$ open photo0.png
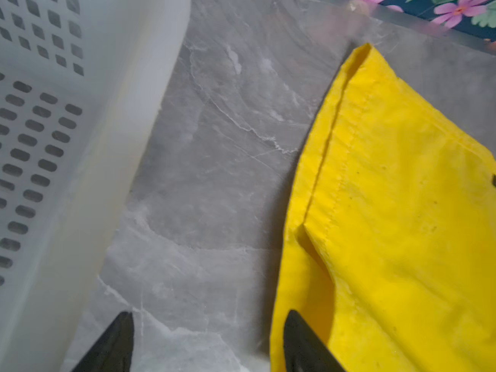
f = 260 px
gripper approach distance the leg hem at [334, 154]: 6.1 inches
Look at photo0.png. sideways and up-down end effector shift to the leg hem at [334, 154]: right by 4.5 inches / up by 0.1 inches
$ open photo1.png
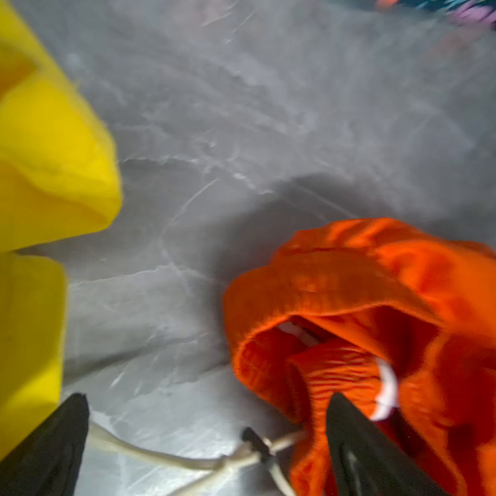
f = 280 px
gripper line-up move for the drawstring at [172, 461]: left by 1.0 inches / down by 4.7 inches
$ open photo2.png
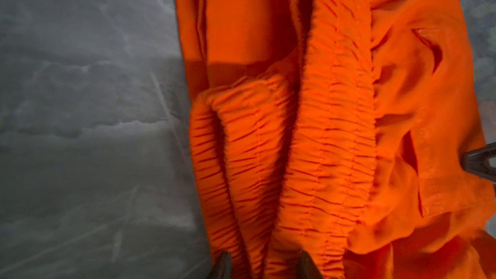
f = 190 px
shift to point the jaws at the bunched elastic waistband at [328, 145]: right by 1.2 inches / up by 2.0 inches
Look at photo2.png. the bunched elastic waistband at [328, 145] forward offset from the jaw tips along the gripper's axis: 0.7 inches
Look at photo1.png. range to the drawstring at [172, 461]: 7.5 inches
